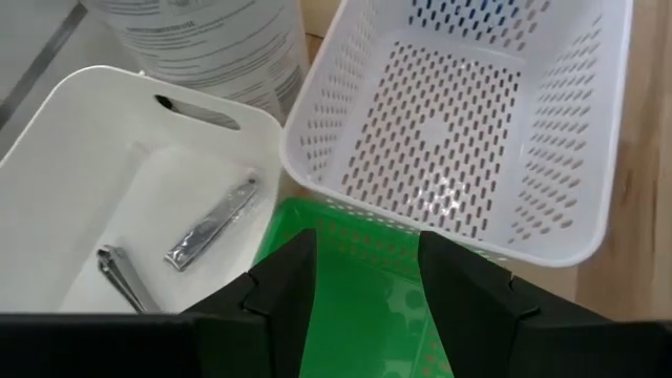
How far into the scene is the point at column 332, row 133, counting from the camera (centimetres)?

Depth: 23.5 cm.

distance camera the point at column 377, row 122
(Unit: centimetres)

Looks like 26.1 cm.

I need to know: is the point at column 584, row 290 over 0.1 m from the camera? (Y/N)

Y

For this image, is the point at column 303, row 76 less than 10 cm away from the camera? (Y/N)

N

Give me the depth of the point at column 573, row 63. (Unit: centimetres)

Maybe 21.5 cm.

